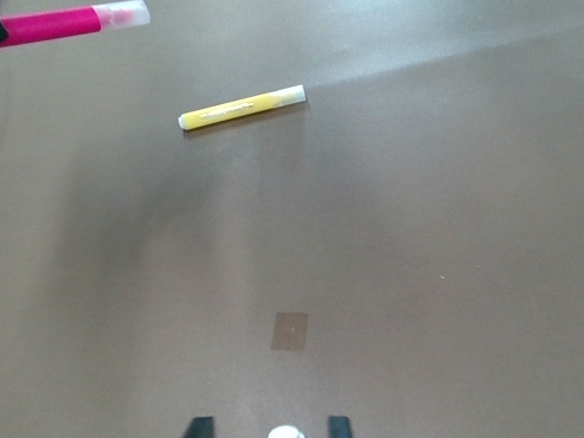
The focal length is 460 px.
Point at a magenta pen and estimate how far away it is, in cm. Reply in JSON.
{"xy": [78, 20], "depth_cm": 37.4}
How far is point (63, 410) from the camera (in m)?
0.322
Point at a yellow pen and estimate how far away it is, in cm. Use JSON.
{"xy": [289, 96], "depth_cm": 47.3}
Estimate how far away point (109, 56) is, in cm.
60.6
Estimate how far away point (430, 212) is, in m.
0.367
